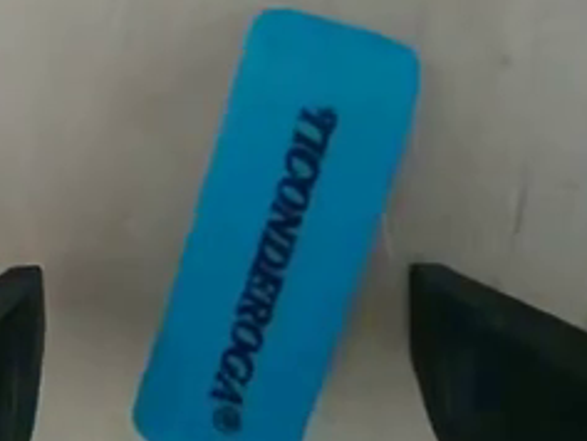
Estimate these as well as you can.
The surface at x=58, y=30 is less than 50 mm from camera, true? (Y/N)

N

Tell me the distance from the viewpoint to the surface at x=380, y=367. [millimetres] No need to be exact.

106 mm

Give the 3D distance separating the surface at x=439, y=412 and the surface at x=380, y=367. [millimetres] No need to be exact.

9 mm

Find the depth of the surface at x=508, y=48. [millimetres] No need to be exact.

99 mm

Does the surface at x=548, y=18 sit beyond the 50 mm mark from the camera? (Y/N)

Y

